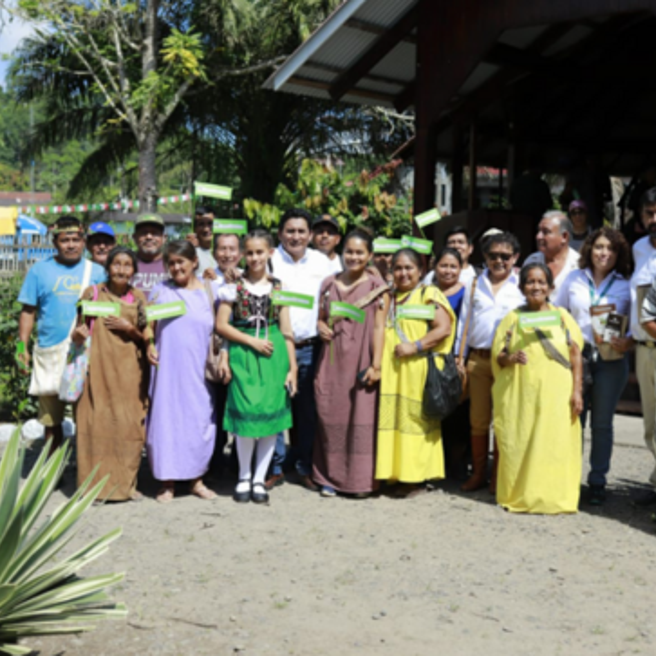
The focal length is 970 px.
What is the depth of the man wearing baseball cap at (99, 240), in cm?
687.5
